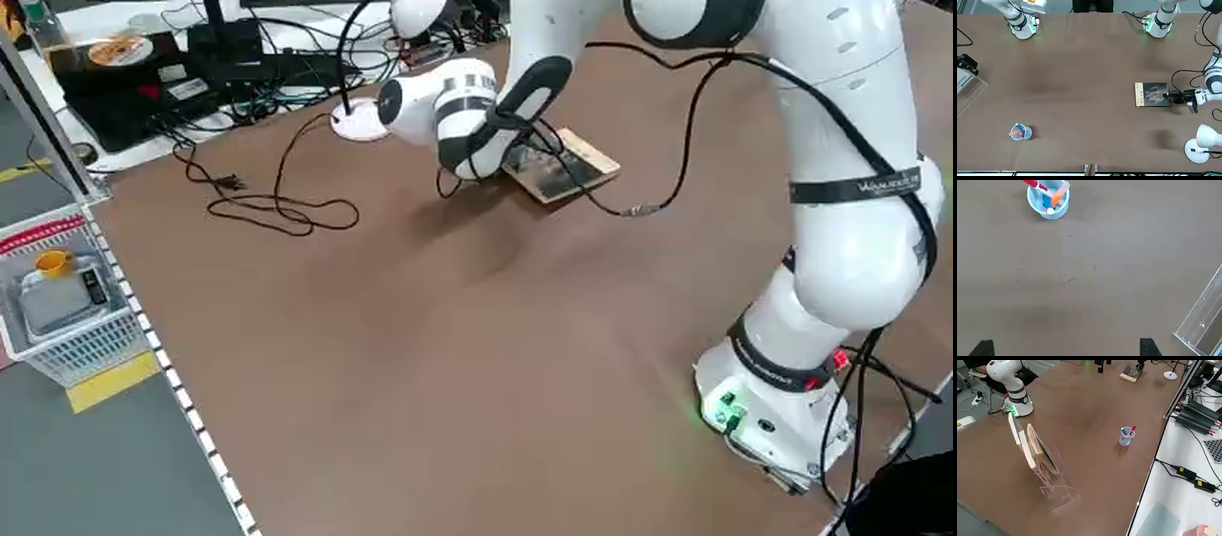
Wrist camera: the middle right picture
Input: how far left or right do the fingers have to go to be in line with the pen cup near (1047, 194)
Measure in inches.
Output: left by 2.8 in
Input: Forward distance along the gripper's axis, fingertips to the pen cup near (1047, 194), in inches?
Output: approximately 16.4 in
